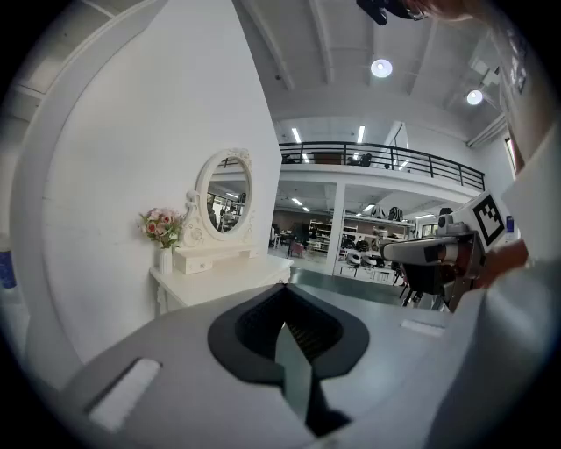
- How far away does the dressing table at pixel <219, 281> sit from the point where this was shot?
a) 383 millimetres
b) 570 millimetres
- b
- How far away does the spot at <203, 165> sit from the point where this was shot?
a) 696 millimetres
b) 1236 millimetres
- a
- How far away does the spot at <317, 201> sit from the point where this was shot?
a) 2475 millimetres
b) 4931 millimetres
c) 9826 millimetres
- b
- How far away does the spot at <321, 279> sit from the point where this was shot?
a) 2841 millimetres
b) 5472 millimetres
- a
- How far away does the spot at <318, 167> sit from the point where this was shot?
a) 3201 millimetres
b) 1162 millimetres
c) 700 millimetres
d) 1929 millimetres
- a
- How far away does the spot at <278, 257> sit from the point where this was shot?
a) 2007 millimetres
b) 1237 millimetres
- b
